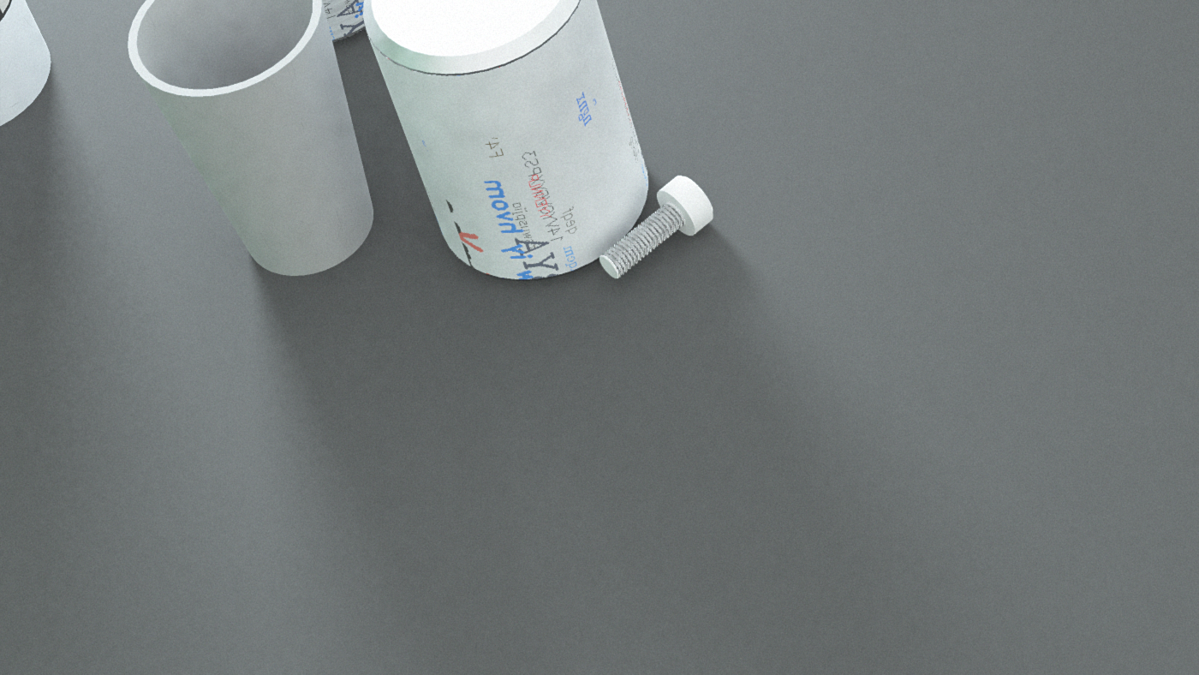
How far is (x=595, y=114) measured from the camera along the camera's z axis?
1053 mm

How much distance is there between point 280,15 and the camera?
109.3 centimetres

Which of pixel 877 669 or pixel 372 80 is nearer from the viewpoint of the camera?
pixel 877 669

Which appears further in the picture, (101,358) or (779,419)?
(101,358)

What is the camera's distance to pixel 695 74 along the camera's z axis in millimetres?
1143

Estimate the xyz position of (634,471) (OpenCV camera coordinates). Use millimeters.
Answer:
(11, 43, 1035)

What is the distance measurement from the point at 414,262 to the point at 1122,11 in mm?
261

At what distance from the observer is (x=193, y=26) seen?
1.091 meters

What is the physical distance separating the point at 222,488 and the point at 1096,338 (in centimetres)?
29.1

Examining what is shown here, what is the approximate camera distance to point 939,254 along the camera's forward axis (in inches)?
41.98

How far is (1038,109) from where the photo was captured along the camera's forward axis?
3.603ft

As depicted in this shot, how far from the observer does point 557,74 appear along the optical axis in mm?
1028

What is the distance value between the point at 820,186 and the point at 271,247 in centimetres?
19.0

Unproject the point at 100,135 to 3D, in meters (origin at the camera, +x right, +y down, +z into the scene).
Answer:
(-0.184, -0.074, 1.188)

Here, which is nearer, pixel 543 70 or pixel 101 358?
pixel 543 70

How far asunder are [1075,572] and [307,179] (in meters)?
0.293

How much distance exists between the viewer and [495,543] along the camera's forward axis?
3.375 ft
